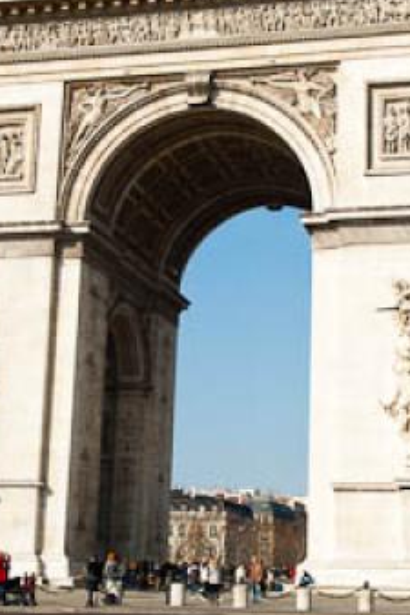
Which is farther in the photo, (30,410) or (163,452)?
(163,452)

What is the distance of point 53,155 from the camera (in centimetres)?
3066

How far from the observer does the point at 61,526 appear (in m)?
28.9

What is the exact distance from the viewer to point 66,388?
29.6m

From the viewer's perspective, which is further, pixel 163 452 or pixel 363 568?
pixel 163 452

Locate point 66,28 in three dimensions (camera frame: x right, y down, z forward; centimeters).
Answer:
(-313, -634, 3125)

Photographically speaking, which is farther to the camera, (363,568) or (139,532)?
(139,532)

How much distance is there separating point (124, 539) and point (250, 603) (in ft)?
19.4

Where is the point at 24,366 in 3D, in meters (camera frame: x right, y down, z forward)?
(-3.87, 1.27, 29.62)

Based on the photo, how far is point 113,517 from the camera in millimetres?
34778

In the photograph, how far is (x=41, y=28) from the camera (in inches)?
1238

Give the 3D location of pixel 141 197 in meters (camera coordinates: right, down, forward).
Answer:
(-1.54, -2.66, 33.29)

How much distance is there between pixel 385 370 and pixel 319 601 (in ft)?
15.7

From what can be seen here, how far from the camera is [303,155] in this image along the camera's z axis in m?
29.4

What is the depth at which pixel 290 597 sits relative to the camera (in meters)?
28.7

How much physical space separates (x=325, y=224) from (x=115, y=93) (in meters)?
5.79

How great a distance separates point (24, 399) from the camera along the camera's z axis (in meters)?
29.5

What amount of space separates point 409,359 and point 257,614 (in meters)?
5.86

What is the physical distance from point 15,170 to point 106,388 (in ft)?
22.5

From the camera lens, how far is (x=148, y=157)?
32.0 metres

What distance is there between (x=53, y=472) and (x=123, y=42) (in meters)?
9.62
